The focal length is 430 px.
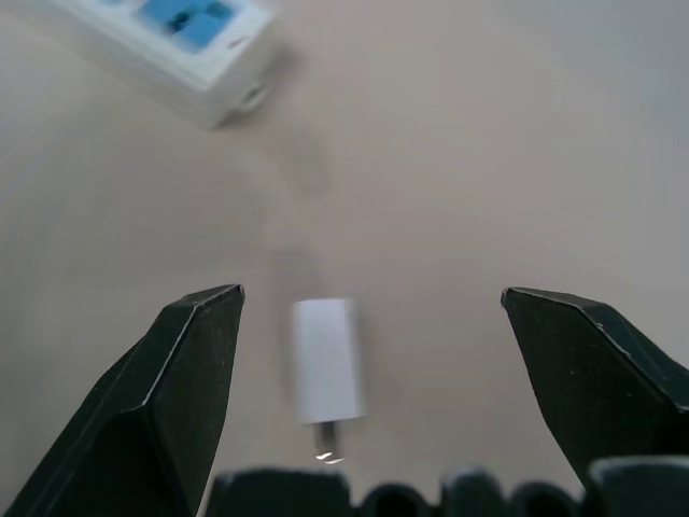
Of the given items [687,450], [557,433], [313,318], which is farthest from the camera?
[313,318]

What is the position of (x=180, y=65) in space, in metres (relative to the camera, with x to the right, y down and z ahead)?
(-0.069, -0.084, 0.183)

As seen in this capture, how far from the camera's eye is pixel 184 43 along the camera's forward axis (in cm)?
18.5

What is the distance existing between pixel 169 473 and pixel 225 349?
30 mm

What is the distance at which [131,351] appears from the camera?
69 mm

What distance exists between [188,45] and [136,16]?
0.086ft

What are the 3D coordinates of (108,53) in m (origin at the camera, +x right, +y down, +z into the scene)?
(-0.105, -0.094, 0.192)

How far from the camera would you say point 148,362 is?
0.064 metres

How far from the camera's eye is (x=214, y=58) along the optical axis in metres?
0.186

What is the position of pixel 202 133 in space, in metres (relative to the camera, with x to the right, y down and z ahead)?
(-0.067, -0.062, 0.209)

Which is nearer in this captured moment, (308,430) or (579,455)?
(579,455)

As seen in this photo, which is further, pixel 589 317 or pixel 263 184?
pixel 263 184

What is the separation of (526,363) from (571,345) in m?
0.019

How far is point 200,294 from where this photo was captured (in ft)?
0.307

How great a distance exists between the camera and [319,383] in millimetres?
154

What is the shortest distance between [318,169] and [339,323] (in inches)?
3.44

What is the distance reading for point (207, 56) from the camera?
0.186 metres

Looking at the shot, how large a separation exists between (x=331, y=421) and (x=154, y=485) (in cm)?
9.5

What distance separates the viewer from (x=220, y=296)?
88mm

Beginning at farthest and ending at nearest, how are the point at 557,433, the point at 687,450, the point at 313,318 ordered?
the point at 313,318 → the point at 557,433 → the point at 687,450

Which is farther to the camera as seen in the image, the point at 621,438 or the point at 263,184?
the point at 263,184

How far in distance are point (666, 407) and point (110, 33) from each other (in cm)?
22.3

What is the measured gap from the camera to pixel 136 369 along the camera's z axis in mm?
62
